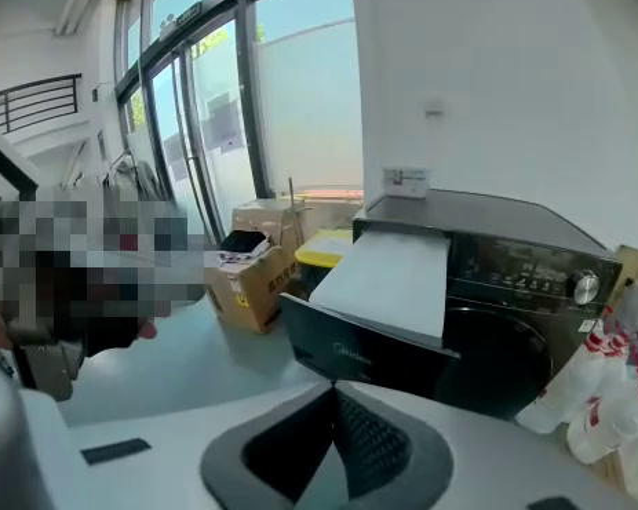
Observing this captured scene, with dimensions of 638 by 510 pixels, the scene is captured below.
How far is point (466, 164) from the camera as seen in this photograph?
87.7 cm

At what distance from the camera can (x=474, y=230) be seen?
0.310 metres

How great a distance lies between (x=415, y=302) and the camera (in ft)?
0.795

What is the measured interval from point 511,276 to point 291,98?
1.716 meters

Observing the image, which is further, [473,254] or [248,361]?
[248,361]

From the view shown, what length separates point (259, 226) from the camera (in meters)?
1.378

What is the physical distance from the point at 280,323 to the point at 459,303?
114.7 centimetres

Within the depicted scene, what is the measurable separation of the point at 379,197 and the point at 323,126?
3.524 ft

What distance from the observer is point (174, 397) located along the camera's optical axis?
0.852 m

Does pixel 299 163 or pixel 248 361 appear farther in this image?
pixel 299 163

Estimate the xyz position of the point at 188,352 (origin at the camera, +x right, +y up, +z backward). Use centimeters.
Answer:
(-85.9, -60.0, -114.0)

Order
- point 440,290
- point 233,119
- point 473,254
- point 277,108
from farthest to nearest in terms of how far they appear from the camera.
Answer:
point 233,119 → point 277,108 → point 473,254 → point 440,290

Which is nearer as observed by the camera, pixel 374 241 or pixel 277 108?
pixel 374 241

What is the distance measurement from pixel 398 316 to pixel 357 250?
0.556ft

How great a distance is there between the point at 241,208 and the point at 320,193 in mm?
594

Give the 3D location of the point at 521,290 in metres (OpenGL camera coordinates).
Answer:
(0.373, -0.055, -0.279)

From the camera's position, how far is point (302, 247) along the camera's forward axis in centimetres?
106.1

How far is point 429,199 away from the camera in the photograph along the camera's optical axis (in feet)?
1.836

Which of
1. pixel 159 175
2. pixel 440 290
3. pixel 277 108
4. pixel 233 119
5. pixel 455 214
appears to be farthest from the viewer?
pixel 159 175

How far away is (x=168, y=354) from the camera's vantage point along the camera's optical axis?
112.4 centimetres

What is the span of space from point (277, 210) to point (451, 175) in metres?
1.019

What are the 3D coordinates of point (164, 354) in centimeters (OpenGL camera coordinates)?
(-104.8, -63.2, -112.6)

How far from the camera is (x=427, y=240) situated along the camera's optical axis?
0.358m
